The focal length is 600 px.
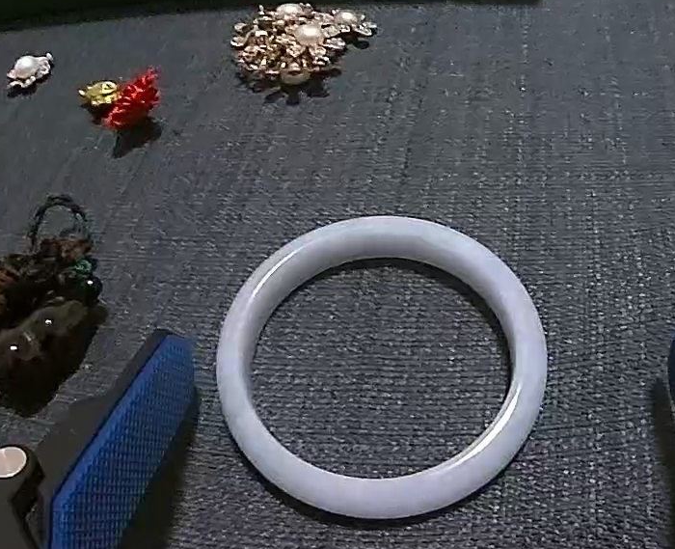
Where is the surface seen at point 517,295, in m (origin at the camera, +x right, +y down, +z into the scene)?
(0.038, 0.005, 0.123)

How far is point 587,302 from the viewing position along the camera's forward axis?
0.13m

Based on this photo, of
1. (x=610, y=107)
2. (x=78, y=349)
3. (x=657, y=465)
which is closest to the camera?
(x=657, y=465)

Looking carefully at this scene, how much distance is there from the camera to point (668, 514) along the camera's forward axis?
0.10m

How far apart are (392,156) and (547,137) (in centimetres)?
4.5

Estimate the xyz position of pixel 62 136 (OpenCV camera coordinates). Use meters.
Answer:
(-0.096, -0.043, 0.184)

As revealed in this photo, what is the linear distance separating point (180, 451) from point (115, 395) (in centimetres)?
3.2

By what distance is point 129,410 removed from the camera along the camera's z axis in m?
0.09

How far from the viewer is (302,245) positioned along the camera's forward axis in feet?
0.45

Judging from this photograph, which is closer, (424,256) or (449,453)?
(449,453)

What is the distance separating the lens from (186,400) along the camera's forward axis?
0.389 ft

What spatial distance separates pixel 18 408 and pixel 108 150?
87mm

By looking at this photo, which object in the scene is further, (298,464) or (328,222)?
(328,222)

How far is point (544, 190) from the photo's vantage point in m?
0.15

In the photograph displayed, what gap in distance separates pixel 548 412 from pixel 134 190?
0.13m

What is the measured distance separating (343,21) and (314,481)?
149mm

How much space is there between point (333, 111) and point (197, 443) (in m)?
0.10

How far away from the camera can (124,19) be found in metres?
0.22

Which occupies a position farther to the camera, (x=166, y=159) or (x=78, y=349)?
(x=166, y=159)

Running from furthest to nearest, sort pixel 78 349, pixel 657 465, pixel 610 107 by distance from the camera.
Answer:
pixel 610 107, pixel 78 349, pixel 657 465

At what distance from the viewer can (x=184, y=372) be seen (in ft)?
0.39

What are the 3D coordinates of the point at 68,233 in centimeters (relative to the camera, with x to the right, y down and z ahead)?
(-7.9, -0.9, 16.0)

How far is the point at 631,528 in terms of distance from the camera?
0.322 ft
